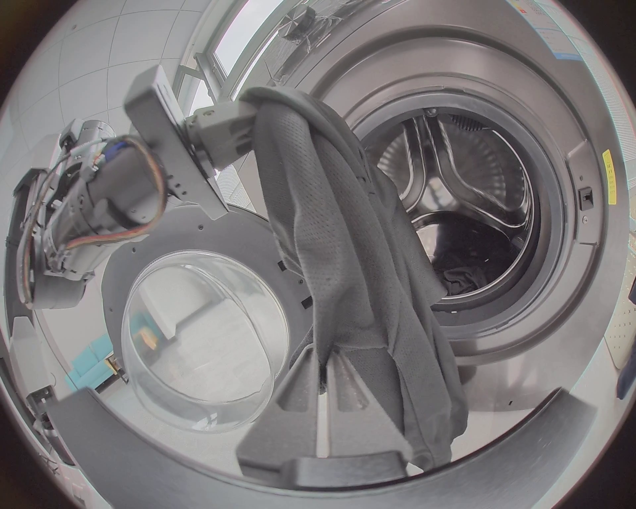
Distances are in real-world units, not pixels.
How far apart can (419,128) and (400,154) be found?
8.4cm

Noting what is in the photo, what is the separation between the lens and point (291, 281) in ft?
0.90

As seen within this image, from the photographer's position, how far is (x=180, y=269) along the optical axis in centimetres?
22.2

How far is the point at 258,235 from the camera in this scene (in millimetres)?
255

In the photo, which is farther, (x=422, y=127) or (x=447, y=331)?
(x=422, y=127)

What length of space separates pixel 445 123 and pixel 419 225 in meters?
0.28

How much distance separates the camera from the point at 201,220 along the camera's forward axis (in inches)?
8.93

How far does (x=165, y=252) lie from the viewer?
0.691ft

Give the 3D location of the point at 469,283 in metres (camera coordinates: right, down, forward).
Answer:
(0.317, 0.063, 0.290)

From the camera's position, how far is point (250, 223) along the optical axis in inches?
9.93

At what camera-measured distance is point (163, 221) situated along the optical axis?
0.21m

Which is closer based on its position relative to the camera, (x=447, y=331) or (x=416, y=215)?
(x=447, y=331)

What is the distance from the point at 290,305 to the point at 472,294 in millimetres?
310

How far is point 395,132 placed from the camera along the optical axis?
37.1 cm

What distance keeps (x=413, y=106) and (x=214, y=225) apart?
0.955ft

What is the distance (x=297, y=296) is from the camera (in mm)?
276

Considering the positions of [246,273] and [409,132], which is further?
[409,132]

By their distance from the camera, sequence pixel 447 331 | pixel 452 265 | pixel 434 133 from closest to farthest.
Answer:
pixel 447 331 → pixel 434 133 → pixel 452 265

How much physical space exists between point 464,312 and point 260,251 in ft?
1.12

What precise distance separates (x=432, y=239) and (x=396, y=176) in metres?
0.20

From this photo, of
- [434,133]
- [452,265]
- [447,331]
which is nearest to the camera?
[447,331]

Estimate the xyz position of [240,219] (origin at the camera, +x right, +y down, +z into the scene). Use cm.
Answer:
(-12.1, -5.2, 24.7)

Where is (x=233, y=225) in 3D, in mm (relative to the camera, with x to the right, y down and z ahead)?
(-131, -42, 243)
